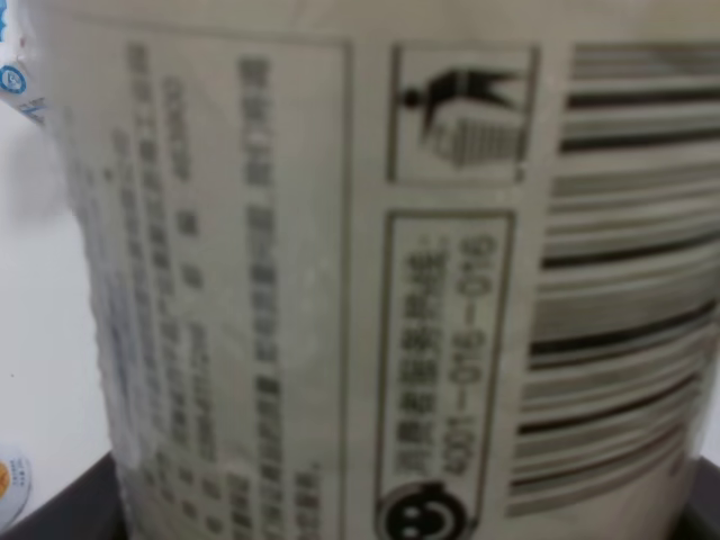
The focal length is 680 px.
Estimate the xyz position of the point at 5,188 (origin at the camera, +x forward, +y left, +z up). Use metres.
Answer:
(0.452, 0.234, 0.054)

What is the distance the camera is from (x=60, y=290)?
0.419 m

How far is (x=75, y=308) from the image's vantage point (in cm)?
41.3

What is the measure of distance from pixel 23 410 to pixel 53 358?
3.3cm

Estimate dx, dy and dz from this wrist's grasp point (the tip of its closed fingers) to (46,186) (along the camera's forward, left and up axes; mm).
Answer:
(324, 207, 83)

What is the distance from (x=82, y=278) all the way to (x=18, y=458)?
0.107 m

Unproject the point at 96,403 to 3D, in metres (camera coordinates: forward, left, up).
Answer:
(0.391, 0.151, -0.075)

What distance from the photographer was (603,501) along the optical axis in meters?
0.071

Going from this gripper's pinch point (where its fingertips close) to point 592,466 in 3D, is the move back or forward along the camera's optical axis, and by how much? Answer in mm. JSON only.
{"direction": "back", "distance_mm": 50}

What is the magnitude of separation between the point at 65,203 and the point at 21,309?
7.1 cm

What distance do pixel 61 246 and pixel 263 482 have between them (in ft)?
1.317

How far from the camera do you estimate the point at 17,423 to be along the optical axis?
399 millimetres

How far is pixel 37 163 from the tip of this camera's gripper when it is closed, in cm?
40.8

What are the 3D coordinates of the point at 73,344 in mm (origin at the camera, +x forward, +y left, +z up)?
(406, 170, -43)

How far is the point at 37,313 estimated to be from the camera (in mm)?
418

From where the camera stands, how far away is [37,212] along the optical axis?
440 millimetres

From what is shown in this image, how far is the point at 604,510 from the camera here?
0.074m

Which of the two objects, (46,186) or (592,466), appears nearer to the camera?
(592,466)

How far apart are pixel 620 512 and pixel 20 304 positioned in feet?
1.382

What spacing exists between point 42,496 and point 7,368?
80 mm

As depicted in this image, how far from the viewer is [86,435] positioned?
15.21 inches

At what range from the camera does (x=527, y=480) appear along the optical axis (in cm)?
6.8
